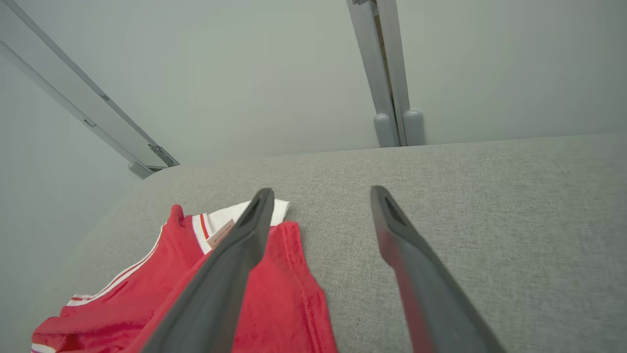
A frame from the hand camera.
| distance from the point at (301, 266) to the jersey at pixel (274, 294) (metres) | 0.033 |
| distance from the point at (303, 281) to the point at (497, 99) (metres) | 0.505 |
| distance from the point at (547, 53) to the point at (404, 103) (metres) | 0.244 |
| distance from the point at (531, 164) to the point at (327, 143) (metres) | 0.514 |
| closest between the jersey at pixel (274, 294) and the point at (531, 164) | jersey at pixel (274, 294) |
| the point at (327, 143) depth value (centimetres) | 70.3 |
